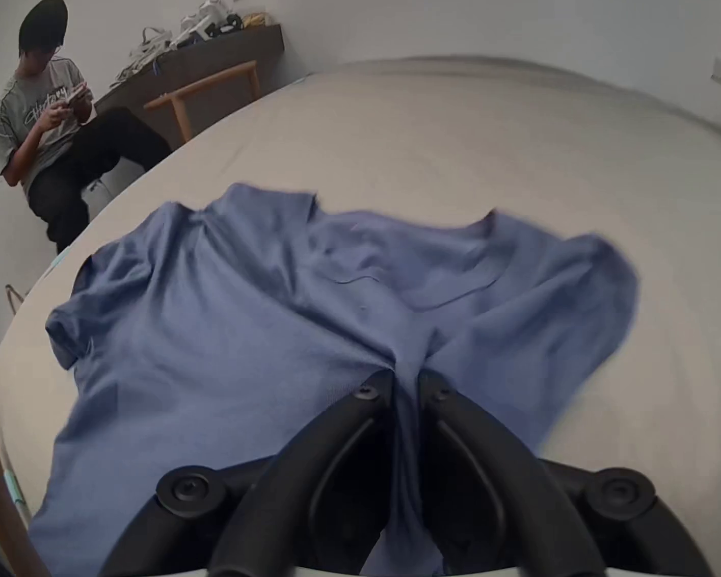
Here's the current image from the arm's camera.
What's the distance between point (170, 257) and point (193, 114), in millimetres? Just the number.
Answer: 825
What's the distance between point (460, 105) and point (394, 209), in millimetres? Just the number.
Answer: 357
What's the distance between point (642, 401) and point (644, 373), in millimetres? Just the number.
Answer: 20
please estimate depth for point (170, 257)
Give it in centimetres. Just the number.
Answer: 22.4
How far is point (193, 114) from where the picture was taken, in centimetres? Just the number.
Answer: 73.7
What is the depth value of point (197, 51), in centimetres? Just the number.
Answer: 65.8
